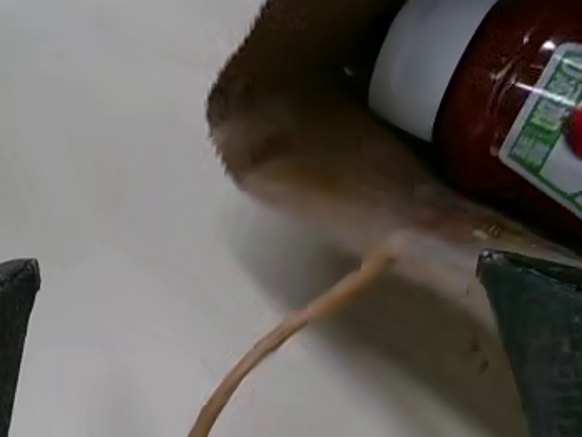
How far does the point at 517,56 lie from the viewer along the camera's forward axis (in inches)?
6.93

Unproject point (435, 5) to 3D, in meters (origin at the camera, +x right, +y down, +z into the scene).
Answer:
(0.038, -0.057, 0.185)

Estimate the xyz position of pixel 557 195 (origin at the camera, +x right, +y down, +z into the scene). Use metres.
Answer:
(0.065, -0.006, 0.174)

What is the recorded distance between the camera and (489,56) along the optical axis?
17.8cm

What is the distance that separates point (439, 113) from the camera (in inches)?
7.30

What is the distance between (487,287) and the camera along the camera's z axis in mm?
107

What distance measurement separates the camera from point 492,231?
0.180 meters

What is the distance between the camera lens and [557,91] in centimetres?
17.1

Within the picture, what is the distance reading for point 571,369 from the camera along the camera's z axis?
0.083 metres

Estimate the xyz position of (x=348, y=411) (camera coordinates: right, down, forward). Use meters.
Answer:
(0.015, 0.053, 0.188)

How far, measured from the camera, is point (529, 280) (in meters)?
0.094

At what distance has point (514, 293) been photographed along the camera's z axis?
9.8cm
